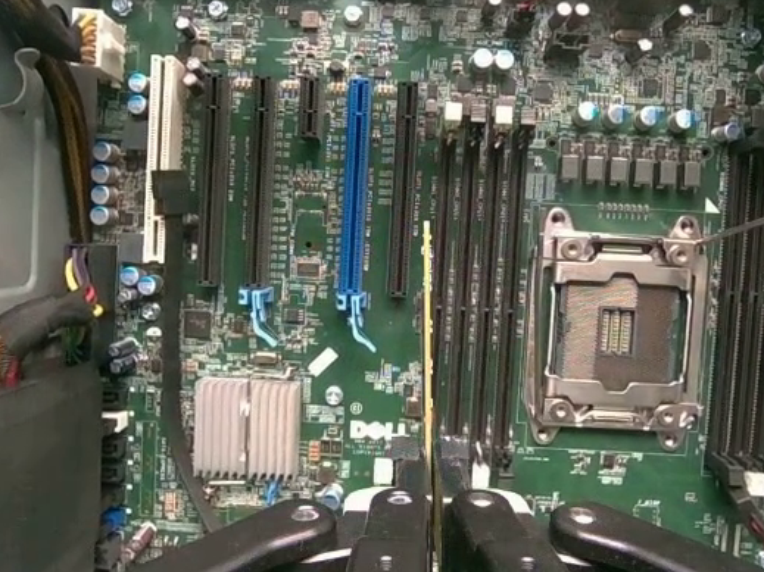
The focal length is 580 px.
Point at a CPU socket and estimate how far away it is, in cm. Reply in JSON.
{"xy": [616, 322], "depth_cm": 25.1}
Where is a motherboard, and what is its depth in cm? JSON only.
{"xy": [566, 140], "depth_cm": 24.9}
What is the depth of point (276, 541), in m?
0.092
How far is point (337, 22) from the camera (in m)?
0.249
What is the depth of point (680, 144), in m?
0.248
